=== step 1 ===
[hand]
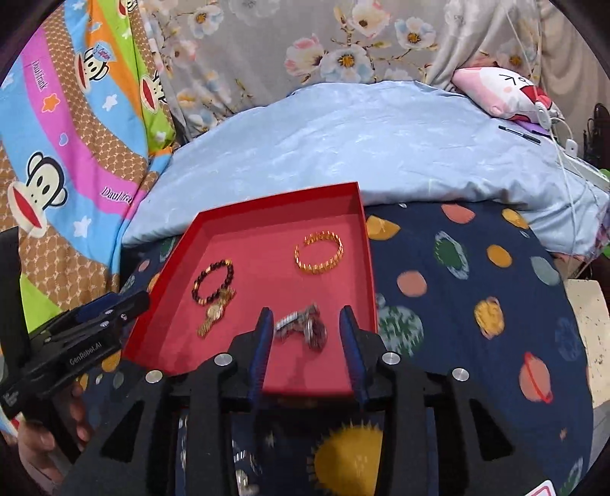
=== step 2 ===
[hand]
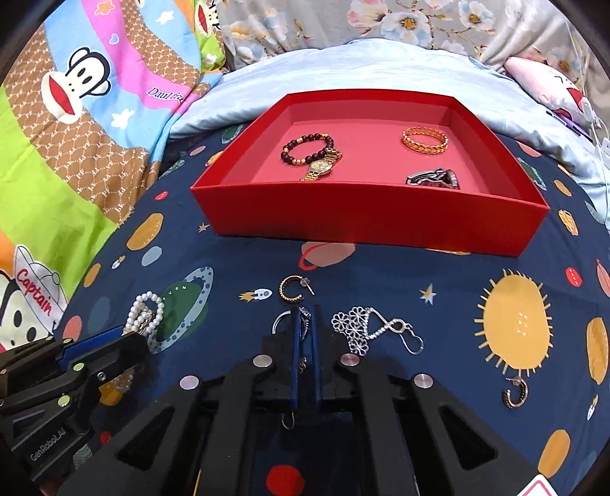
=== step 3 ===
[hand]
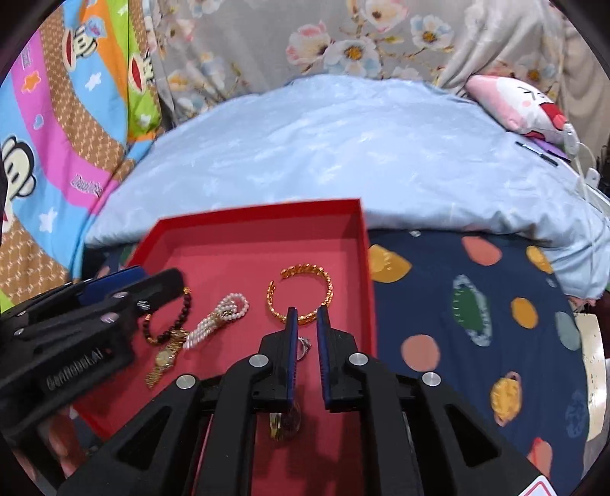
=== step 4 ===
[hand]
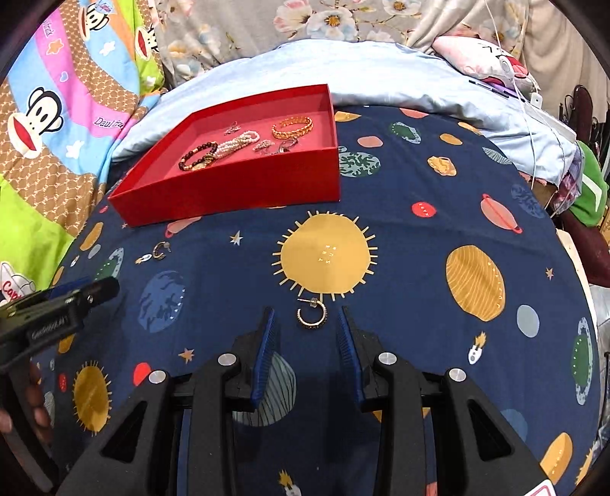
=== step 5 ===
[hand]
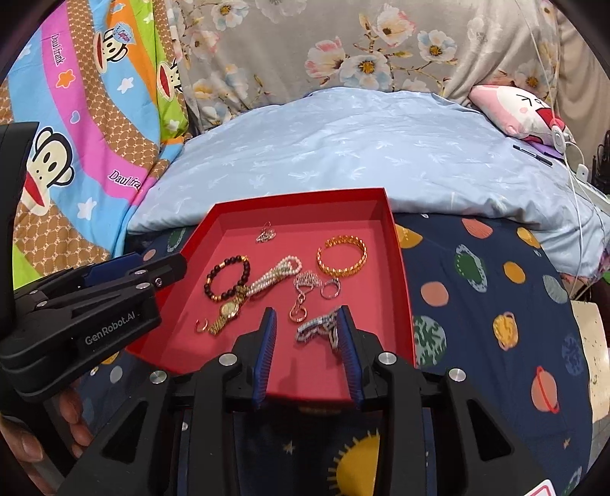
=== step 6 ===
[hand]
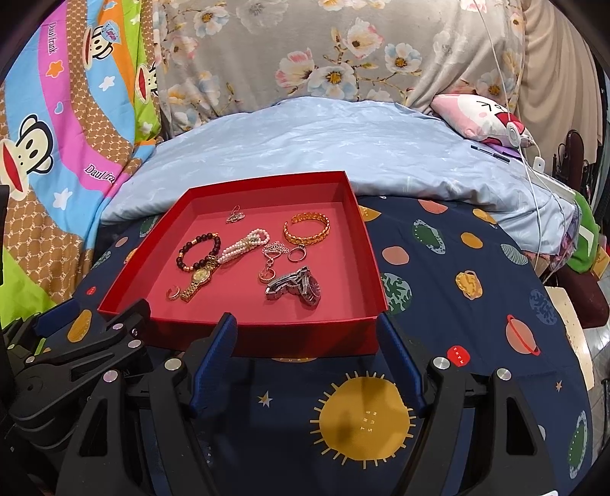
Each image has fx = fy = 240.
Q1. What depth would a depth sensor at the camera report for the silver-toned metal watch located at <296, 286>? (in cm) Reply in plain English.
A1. It's 20.8 centimeters away.

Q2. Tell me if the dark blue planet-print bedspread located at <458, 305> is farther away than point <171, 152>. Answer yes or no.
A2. no

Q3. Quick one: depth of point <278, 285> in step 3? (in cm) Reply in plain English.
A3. Depth: 21.3 centimeters.

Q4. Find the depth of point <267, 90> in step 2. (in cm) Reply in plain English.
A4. Looks like 36.3 centimeters.

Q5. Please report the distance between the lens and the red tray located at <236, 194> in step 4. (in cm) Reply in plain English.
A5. Roughly 18.2 centimeters from the viewpoint.

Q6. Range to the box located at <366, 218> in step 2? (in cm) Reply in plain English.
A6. Around 13.2 centimeters.

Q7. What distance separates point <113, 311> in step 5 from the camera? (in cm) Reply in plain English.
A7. Around 6.5 centimeters.

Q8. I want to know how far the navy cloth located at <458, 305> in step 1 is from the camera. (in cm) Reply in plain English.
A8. Its depth is about 18.4 centimeters.

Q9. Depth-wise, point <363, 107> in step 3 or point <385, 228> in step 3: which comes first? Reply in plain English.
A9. Point <385, 228> in step 3, it seems.

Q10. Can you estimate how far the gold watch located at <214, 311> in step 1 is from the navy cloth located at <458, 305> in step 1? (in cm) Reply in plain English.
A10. Somewhere around 25.0 centimeters.

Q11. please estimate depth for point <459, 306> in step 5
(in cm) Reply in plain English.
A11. Its depth is about 19.1 centimeters.

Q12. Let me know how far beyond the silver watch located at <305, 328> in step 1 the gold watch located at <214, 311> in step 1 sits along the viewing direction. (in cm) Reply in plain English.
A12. 5.1 centimeters more distance.

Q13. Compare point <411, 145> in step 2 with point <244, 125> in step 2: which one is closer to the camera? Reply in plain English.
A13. I'd say point <411, 145> in step 2.

